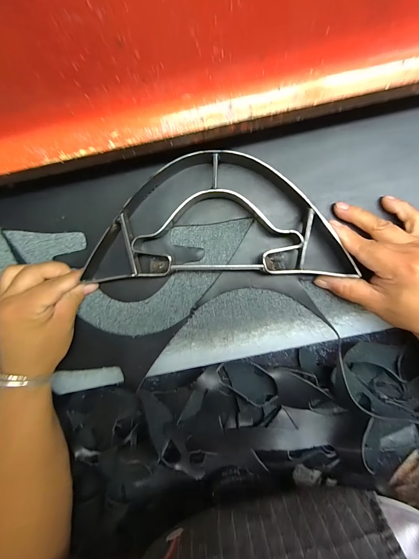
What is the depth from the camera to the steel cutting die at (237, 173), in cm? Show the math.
Opposite edges: (81, 279), (360, 270)
Physical span across the line of sight ≈ 28.6 cm
Span in the image = sqrt((360 - 81)^2 + (279 - 270)^2) = 279 px
Focal length ≈ 290 px
Depth = focal length * physical span / span in the image = 290 * 28.6 / 279 = 29.7 cm
